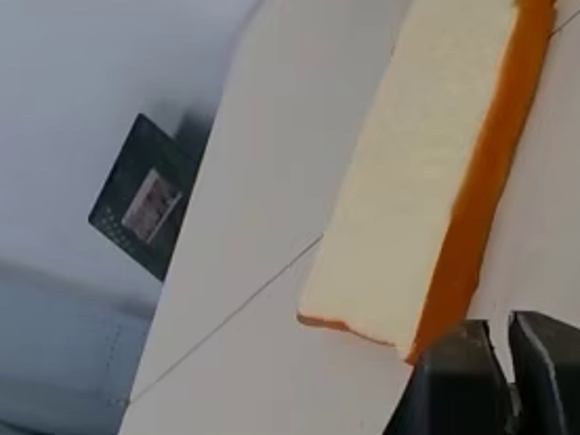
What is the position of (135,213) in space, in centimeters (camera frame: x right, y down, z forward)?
(-20.3, -0.4, 115.8)

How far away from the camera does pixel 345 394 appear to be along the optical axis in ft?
0.879

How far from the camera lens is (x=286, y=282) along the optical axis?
0.389 metres

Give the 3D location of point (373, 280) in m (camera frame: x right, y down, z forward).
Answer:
(0.026, 0.019, 0.251)

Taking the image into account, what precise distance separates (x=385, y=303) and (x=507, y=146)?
56mm

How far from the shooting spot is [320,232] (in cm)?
36.7

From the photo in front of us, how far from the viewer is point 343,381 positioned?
27.4 centimetres

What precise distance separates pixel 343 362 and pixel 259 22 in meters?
0.558

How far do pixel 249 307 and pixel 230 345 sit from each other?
0.025m

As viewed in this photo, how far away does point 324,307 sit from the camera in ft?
0.931

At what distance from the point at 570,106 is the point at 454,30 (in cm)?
7.2

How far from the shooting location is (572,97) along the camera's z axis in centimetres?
20.2

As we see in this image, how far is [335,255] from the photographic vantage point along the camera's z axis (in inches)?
11.54

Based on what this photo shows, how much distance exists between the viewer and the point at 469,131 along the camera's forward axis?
0.227 meters

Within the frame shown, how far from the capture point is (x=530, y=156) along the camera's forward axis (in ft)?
0.695

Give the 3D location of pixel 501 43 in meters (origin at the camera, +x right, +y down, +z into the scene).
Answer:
(0.059, -0.049, 0.229)
